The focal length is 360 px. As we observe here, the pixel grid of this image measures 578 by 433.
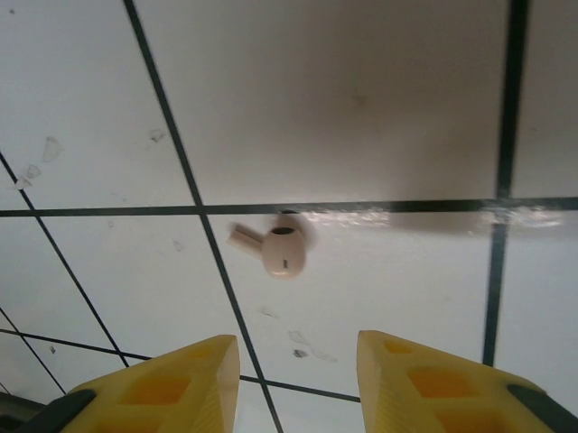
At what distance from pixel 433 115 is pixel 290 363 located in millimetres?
126

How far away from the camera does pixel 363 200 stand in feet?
0.364

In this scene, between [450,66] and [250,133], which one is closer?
[450,66]

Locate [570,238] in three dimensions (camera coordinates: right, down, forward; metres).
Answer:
(0.076, 0.005, 0.096)

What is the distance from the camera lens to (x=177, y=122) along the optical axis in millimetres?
119

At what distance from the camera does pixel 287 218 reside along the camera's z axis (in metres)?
0.124

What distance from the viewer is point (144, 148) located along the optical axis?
0.130m

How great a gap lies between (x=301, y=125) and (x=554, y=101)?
63 mm

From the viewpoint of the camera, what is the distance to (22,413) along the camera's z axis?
1.145 feet

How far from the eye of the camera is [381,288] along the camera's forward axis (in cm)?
12.6

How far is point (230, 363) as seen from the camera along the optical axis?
0.082 m

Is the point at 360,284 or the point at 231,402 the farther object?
the point at 360,284

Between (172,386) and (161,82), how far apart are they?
0.090 m

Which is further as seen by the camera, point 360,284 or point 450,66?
point 360,284

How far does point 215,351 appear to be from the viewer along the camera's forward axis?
78 millimetres

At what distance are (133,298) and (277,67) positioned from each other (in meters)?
0.141

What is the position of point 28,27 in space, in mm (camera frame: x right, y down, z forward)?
(-88, -66, 120)
